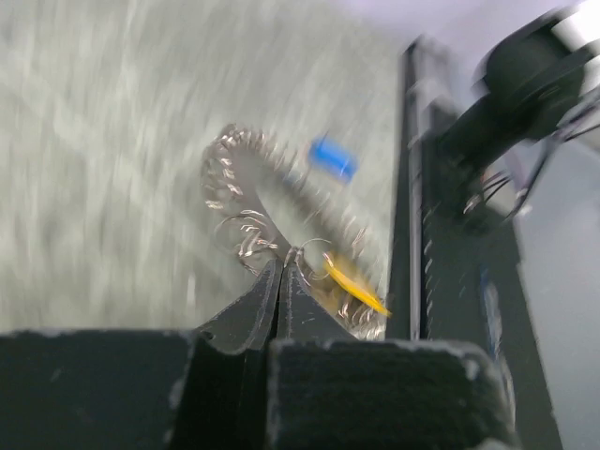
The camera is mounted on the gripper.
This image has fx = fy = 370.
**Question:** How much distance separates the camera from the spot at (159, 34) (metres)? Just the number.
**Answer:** 0.327

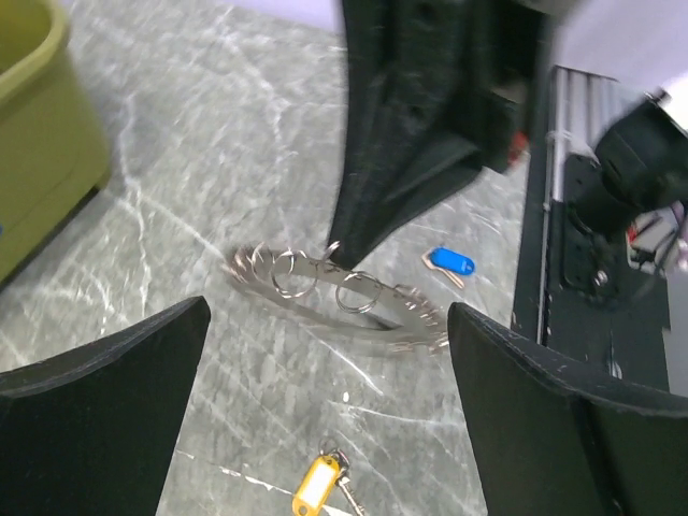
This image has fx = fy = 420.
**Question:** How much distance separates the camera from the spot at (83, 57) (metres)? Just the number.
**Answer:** 0.563

